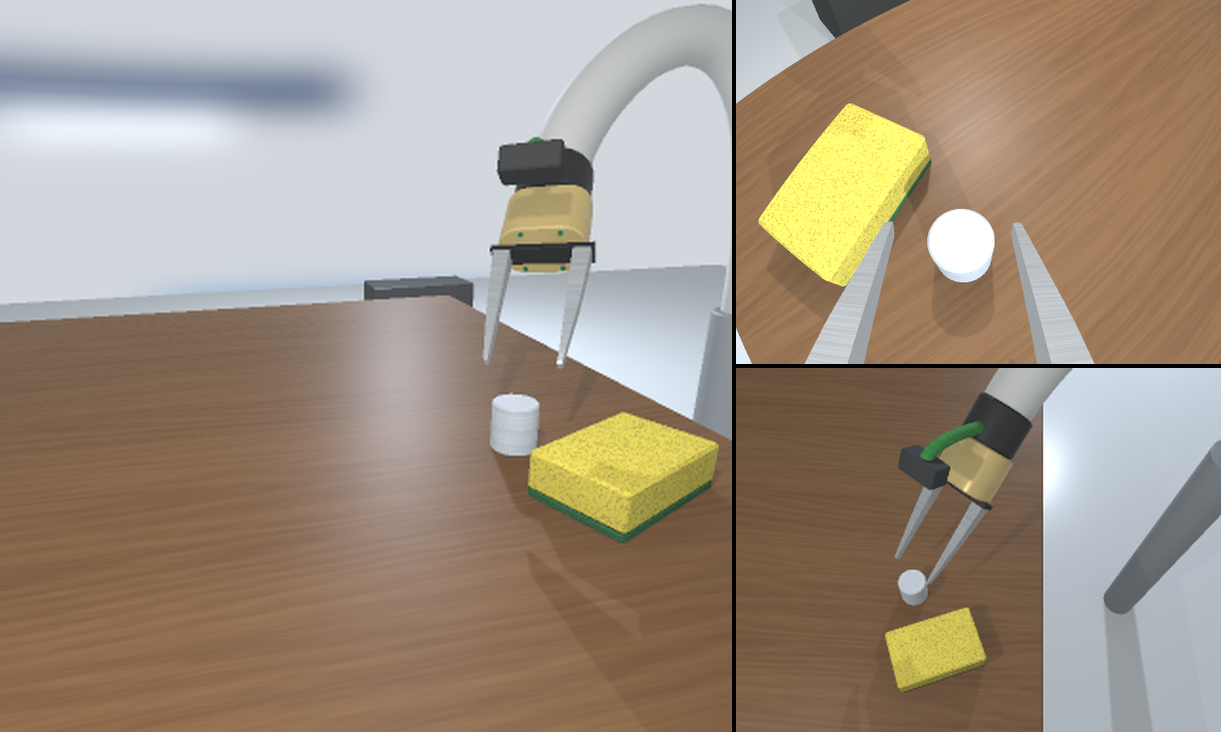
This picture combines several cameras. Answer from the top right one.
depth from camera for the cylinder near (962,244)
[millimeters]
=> Maybe 174mm.
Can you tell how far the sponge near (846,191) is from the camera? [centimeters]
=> Its depth is about 19.3cm.
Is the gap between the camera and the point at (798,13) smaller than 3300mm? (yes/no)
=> Yes.
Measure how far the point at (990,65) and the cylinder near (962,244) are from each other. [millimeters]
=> Somewhere around 184mm.
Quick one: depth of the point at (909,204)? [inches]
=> The camera is 9.0in from the point at (909,204).
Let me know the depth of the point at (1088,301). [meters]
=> It's 0.197m away.
